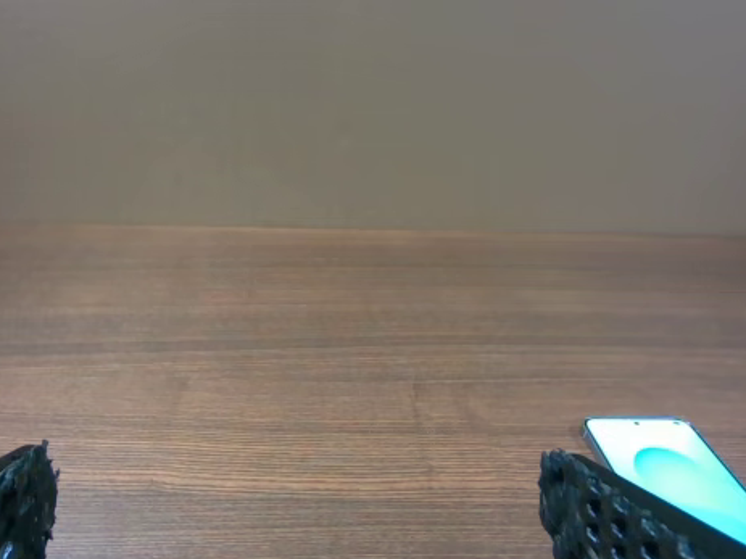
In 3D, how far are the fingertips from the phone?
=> Roughly 31.7 centimetres.
